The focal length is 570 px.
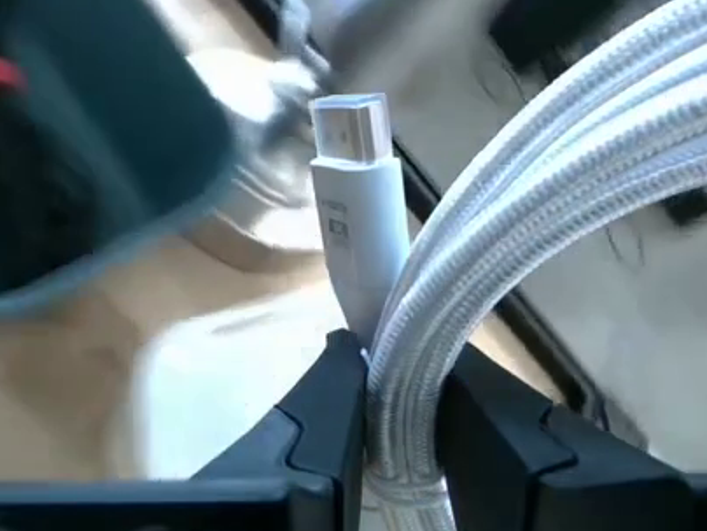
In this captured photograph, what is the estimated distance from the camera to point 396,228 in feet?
0.31

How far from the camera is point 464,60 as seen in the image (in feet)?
7.24

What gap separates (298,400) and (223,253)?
242mm

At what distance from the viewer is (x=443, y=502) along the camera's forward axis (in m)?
0.10

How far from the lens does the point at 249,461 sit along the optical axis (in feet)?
0.20

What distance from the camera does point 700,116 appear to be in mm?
63

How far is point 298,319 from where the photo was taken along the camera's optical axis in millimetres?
320

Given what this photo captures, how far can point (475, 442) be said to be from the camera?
0.08 m

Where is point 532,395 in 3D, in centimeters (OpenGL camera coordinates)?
(2.5, -1.8, -8.1)

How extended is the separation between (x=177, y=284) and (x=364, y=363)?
22.0cm

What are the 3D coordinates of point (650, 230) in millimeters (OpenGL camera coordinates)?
(1384, 163, -2644)

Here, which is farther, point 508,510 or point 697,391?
point 697,391

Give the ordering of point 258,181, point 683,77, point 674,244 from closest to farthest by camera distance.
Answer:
point 683,77 → point 258,181 → point 674,244

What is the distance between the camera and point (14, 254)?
227 mm

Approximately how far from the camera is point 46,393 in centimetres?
24.0

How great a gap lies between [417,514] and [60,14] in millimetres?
292

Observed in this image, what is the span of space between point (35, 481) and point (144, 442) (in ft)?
0.14

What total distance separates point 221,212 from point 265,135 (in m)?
0.05

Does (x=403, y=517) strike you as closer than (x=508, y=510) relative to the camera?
No

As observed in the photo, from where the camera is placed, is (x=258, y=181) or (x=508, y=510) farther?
(x=258, y=181)

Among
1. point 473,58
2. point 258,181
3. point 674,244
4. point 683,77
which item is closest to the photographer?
point 683,77

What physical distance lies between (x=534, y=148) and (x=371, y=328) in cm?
4.1

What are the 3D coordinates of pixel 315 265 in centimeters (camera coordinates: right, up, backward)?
(-2.3, 0.0, -34.7)
